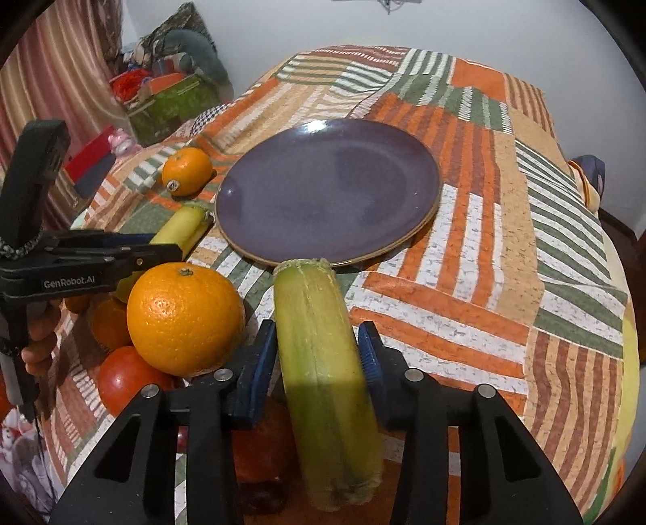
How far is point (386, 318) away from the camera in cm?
13.0

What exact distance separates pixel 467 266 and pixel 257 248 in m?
0.139

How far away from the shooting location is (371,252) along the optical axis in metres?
0.146

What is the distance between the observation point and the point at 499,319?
11.7 cm

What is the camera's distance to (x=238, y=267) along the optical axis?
0.171 metres

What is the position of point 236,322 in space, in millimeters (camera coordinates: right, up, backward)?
(-39, -26, -116)

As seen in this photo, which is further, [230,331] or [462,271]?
[462,271]

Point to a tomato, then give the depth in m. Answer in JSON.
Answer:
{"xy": [125, 380], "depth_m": 0.091}

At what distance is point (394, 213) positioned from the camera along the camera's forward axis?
0.168 meters

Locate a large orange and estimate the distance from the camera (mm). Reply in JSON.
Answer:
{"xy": [184, 323], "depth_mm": 96}

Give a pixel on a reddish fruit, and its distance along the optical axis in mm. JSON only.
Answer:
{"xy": [263, 448], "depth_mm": 77}

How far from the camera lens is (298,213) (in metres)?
0.190

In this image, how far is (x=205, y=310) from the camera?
0.103 m

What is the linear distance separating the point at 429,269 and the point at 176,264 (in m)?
0.146

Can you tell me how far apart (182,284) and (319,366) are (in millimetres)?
72

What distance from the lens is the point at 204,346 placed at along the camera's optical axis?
0.327 ft

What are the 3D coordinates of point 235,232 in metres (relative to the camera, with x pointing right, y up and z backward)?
(-0.061, 0.027, -0.181)

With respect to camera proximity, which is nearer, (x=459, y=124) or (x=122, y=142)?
(x=459, y=124)

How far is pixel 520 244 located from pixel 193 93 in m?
1.639

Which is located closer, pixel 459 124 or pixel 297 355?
pixel 297 355
